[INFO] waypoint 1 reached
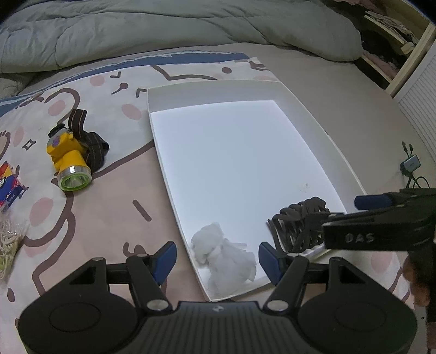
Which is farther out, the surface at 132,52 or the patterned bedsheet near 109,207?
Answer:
the surface at 132,52
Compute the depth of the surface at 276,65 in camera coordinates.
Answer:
0.525 metres
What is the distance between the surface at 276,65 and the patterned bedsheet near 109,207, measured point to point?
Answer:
0.616 metres
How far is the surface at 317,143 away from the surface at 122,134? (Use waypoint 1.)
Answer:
0.331 metres
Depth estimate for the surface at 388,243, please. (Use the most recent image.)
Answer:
0.092 metres
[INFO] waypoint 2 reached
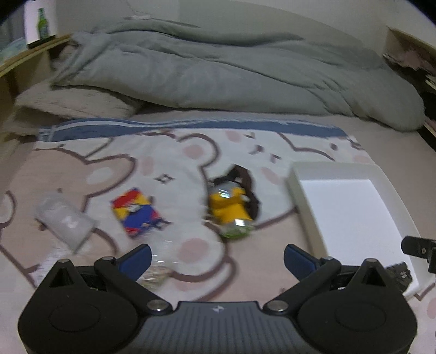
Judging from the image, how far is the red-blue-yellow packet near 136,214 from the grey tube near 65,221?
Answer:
0.138 metres
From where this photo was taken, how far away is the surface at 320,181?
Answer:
0.412 metres
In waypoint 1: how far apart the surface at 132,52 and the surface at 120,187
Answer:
0.462 metres
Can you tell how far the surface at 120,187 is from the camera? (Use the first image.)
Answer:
0.247 metres
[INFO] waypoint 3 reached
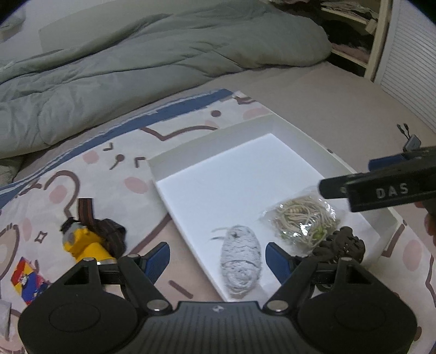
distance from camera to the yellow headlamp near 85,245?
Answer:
0.220 metres
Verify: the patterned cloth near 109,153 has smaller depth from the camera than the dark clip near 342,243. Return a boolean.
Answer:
false
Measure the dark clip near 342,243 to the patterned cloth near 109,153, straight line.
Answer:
0.425 metres
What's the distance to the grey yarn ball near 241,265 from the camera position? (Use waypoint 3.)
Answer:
0.212 metres
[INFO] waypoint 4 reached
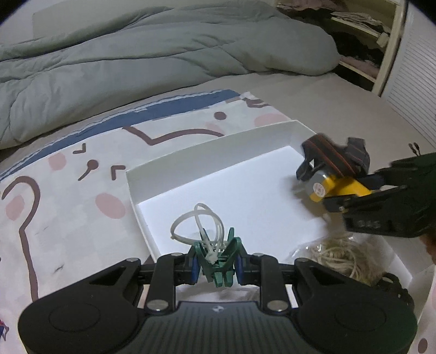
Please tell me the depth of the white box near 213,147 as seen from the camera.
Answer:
0.244 metres
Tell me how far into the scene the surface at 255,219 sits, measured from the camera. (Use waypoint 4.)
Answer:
0.227 metres
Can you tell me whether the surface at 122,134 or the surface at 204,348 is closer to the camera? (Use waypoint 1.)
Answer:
the surface at 204,348
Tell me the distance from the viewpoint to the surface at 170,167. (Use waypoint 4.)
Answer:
0.227 metres
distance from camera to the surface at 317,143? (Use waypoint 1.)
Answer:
0.325 metres
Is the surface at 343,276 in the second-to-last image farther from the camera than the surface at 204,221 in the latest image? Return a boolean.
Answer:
false
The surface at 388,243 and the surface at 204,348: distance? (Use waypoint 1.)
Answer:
0.121 metres
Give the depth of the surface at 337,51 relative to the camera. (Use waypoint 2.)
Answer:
0.707 metres
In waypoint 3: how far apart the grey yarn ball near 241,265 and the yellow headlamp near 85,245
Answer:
0.198 metres
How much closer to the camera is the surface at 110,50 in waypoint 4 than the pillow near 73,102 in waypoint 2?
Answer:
0.055 metres
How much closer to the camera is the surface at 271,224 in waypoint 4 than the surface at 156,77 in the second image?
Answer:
0.277 metres
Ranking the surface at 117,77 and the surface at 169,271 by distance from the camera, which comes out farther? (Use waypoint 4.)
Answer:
the surface at 117,77
